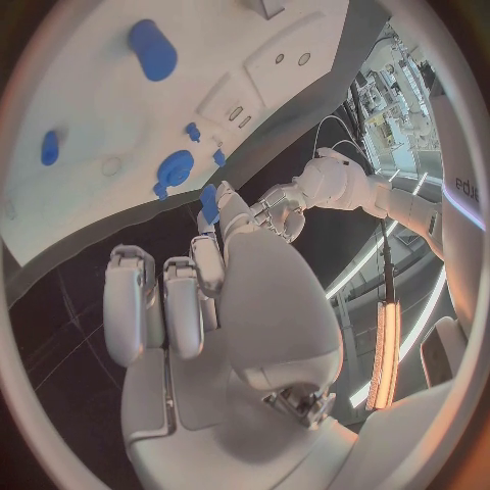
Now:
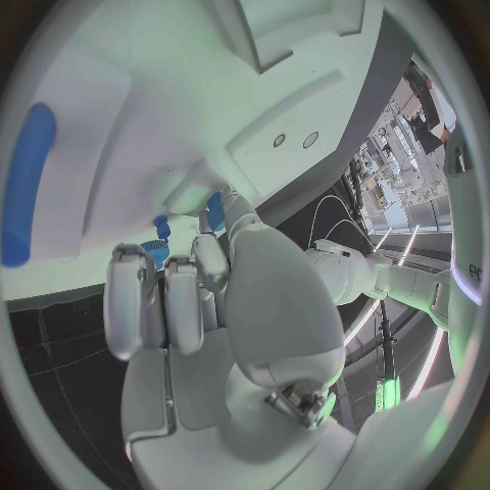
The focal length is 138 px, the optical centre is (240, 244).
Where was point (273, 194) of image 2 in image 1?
[277, 110]
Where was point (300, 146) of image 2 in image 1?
[296, 63]
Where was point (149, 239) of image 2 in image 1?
[176, 149]
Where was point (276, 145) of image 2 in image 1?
[277, 62]
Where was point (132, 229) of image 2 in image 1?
[168, 136]
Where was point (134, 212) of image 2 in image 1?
[173, 119]
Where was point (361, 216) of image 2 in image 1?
[365, 144]
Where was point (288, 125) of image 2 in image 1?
[285, 47]
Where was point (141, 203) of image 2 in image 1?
[180, 110]
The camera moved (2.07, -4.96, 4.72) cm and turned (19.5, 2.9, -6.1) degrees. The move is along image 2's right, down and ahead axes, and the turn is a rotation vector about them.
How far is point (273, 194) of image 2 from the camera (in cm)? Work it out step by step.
In image 1: (277, 110)
Lens distortion: too large to triangulate
Estimated depth ≈ 24.0 cm
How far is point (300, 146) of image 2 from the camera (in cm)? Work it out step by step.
In image 1: (296, 63)
Lens distortion: too large to triangulate
Estimated depth ≈ 13.0 cm
